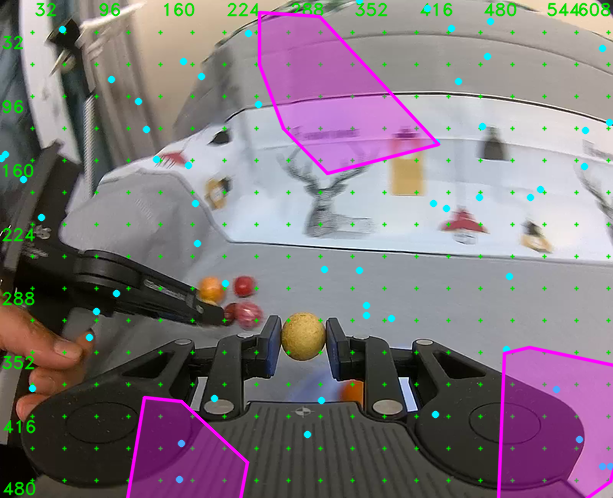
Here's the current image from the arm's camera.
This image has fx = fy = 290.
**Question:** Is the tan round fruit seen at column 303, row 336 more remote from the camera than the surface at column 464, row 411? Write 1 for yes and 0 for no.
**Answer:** 1

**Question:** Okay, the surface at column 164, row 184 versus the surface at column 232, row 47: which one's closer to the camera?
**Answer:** surface at column 164, row 184

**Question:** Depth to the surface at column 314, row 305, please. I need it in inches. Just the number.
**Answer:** 14.2

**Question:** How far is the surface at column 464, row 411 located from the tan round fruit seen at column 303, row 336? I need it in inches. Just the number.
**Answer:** 3.3

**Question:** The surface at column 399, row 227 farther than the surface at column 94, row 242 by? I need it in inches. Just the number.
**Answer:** 6.4

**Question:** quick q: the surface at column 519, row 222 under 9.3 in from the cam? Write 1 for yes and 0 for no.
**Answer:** 0

